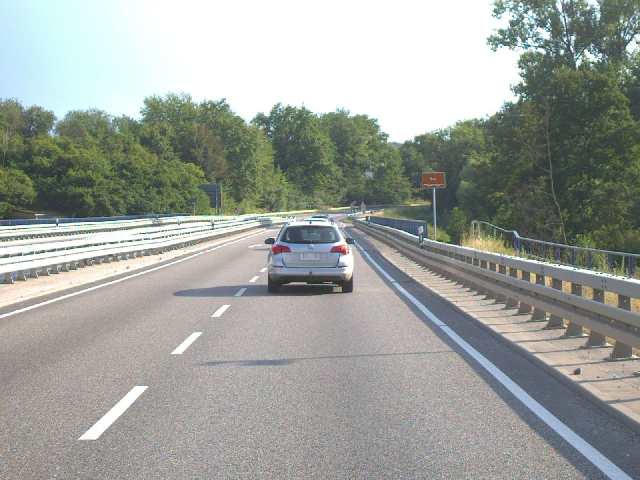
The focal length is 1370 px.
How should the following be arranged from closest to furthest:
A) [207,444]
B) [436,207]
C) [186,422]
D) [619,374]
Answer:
[207,444]
[186,422]
[619,374]
[436,207]

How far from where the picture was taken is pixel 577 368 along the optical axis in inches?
560

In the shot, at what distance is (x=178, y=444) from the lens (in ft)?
33.0

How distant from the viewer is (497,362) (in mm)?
15505

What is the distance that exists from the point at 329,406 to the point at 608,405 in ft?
7.86

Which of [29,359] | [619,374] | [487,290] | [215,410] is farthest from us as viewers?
[487,290]

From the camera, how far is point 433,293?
1161 inches

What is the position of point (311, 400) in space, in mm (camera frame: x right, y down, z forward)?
(-79, 1434, 12322)

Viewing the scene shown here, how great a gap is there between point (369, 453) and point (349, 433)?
37.5 inches

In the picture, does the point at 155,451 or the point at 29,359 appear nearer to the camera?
the point at 155,451

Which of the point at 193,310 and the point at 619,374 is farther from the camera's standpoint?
the point at 193,310

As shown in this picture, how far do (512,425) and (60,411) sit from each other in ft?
12.5

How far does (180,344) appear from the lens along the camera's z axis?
17.9m

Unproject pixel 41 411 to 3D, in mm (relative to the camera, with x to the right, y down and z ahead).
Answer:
(-2390, 1466, 11795)

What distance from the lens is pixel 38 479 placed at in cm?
858

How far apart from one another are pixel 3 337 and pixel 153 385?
5.93 m

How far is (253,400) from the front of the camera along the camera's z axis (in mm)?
12322

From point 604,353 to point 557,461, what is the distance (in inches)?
236

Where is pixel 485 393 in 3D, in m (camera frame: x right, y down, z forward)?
(1.56, 1.43, 12.85)

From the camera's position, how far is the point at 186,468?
889 centimetres

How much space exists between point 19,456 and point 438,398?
171 inches

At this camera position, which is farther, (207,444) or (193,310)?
(193,310)

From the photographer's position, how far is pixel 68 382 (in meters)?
13.7
